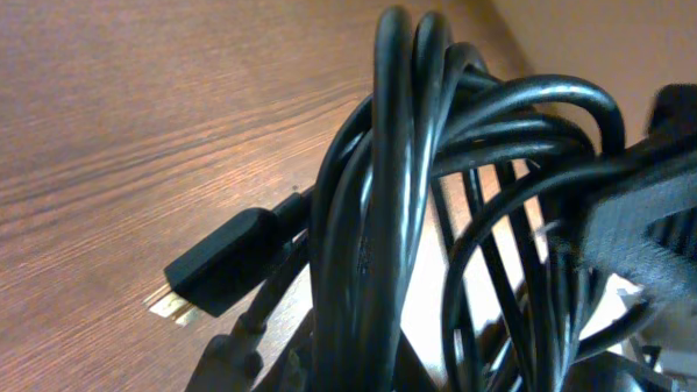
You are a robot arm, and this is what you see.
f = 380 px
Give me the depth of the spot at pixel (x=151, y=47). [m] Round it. Roughly 0.33m from the viewpoint.
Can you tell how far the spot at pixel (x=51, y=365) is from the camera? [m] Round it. The camera is 0.23m from the spot at pixel (x=51, y=365).
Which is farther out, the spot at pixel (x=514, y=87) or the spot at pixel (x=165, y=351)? Probably the spot at pixel (x=165, y=351).
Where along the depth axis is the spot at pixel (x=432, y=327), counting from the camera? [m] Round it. Looks like 0.40m.
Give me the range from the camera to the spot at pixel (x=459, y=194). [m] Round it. About 0.49m from the camera.
